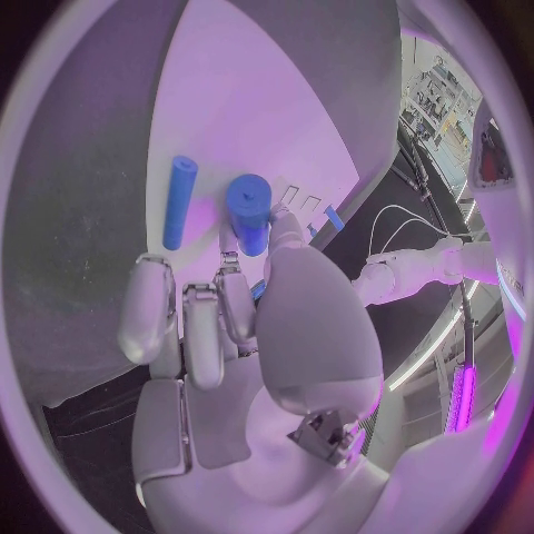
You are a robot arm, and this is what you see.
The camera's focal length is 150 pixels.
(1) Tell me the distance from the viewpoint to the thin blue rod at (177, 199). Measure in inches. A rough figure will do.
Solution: approximately 3 inches
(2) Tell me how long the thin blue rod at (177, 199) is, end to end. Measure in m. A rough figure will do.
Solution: approximately 0.05 meters
